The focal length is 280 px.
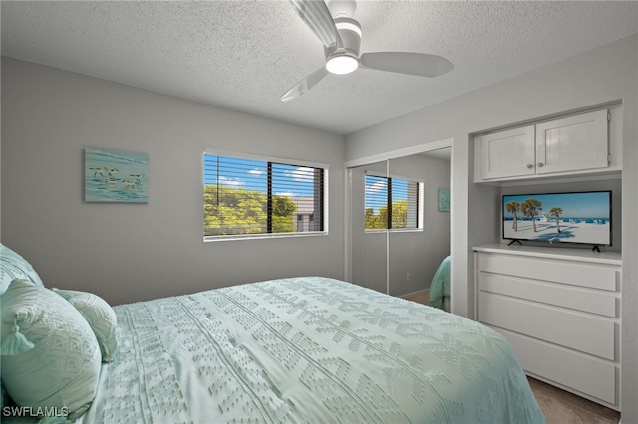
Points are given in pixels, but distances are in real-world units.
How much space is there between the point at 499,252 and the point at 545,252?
1.04 feet

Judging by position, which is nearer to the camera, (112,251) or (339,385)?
(339,385)

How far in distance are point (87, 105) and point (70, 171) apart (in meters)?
0.58

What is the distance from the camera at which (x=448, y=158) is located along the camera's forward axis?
2.90 meters

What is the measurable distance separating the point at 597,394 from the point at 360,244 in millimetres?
2571

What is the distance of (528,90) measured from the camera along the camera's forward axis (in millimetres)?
2295

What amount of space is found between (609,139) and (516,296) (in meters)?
1.34

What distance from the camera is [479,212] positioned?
280 cm

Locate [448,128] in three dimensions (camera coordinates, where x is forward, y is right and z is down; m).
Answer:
(2.86, 1.31, -0.84)

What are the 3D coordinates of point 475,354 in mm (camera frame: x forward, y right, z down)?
(1218, 674, 618)

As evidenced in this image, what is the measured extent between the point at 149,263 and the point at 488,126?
11.1ft

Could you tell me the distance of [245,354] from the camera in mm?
1215

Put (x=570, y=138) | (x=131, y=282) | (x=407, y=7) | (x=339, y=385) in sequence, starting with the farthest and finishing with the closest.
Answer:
(x=131, y=282)
(x=570, y=138)
(x=407, y=7)
(x=339, y=385)

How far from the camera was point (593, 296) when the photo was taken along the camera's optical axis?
199 cm

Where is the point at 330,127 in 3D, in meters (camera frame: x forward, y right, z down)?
(3.78, 0.15, -1.13)

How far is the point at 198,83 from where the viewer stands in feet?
8.21

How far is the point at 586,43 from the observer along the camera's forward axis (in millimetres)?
1912

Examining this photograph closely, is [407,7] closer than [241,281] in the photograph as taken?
Yes

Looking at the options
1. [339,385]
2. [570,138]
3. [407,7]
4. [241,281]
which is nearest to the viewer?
[339,385]

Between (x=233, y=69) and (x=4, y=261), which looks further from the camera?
(x=233, y=69)

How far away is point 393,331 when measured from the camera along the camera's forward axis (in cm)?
139

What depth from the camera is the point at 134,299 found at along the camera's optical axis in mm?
2578

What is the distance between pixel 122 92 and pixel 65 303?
2.20 m
